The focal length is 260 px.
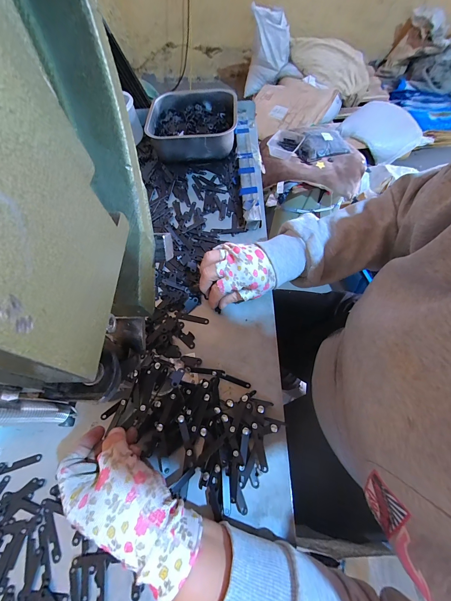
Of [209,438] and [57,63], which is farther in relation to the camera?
[209,438]

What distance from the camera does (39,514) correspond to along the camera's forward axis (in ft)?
0.923

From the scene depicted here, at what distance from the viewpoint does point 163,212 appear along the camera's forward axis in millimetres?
469

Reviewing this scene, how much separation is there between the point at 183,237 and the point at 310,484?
20.52 inches

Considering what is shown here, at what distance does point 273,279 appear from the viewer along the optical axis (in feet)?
1.135

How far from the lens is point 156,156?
1.764ft

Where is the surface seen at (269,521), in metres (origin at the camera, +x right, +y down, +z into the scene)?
(0.046, 0.232, 0.267)

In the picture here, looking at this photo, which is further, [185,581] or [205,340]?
[205,340]

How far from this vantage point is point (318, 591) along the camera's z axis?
0.202 metres

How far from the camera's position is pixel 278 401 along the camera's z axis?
12.49 inches

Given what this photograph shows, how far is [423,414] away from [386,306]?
0.109 m

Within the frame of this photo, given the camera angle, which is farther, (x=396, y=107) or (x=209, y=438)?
(x=396, y=107)

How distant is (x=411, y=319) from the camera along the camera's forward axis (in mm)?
228

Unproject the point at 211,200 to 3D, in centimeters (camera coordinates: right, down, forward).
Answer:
(-2.7, -18.9, 48.0)

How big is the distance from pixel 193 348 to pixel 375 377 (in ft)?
0.730

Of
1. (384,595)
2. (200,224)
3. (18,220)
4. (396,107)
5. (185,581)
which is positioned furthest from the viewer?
(396,107)

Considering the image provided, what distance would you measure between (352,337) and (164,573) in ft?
0.950

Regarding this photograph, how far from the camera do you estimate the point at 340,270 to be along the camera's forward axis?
1.232 feet

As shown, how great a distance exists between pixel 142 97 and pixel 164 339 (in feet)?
5.412

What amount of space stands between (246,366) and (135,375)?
0.142 metres

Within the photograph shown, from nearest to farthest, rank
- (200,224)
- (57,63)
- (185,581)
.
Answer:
(57,63), (185,581), (200,224)

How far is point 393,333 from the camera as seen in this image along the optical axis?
24.7cm

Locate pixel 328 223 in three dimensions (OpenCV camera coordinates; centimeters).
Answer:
(14.8, -11.1, 36.7)
